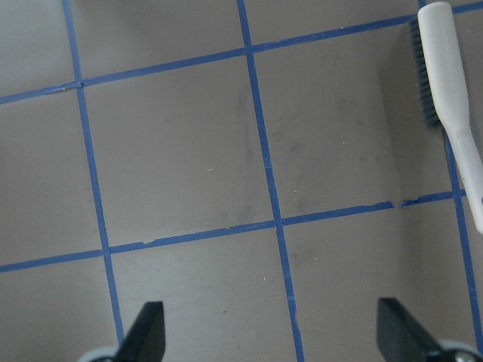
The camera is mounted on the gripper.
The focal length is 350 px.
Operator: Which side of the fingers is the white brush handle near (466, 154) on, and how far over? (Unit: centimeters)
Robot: right: 24.2
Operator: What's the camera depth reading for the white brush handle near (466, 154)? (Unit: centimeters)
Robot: 40.0
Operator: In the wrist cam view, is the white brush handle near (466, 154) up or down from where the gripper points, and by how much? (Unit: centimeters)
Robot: up: 6.4
